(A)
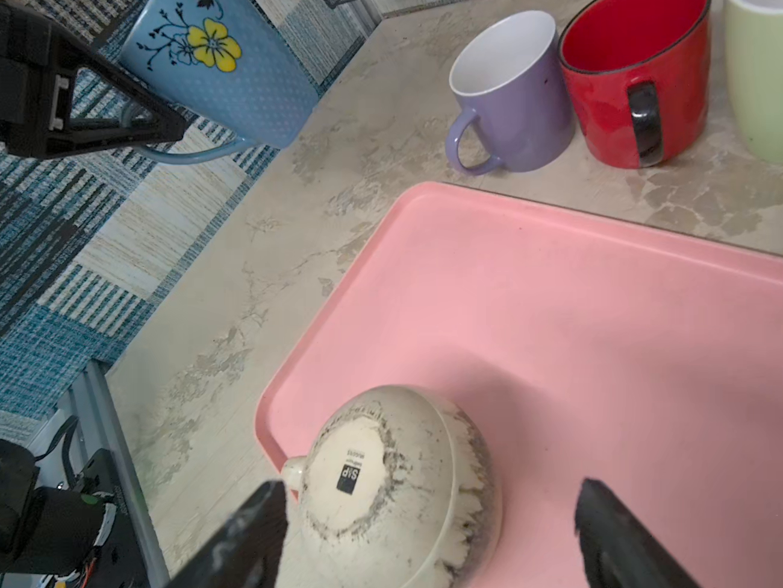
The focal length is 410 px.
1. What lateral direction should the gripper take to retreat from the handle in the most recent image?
left
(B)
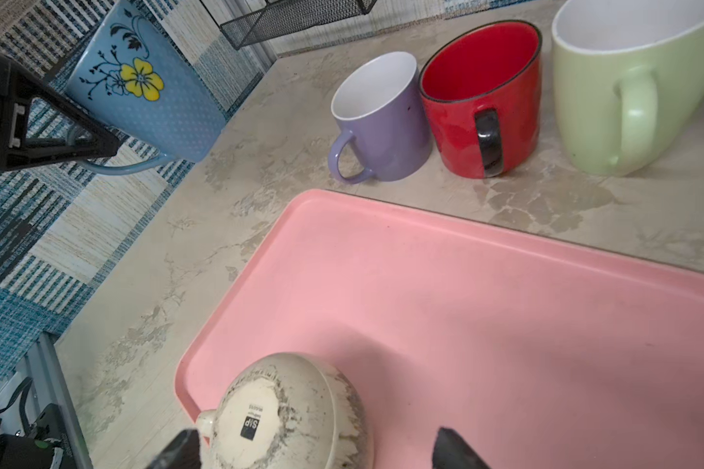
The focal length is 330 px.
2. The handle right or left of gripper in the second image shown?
right
